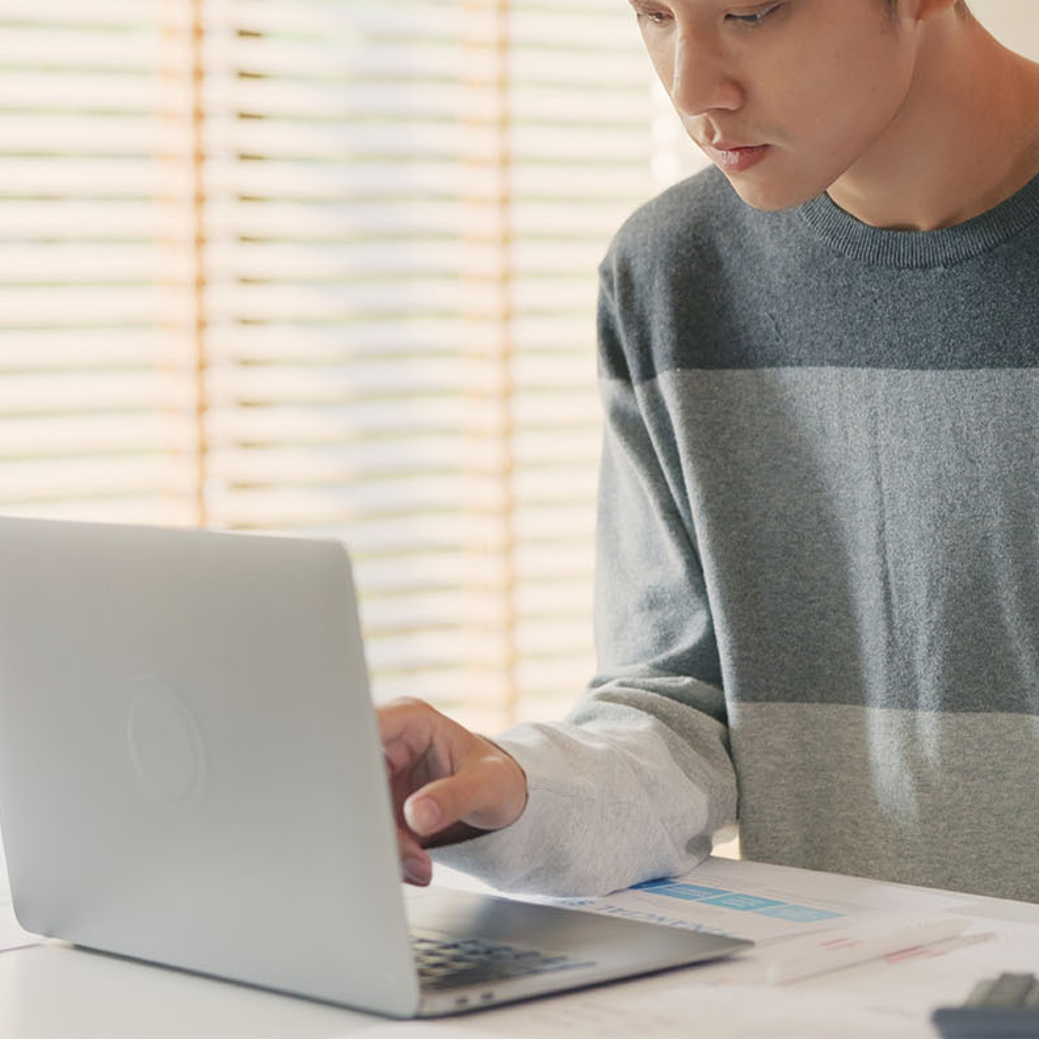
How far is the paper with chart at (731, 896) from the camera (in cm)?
118.6
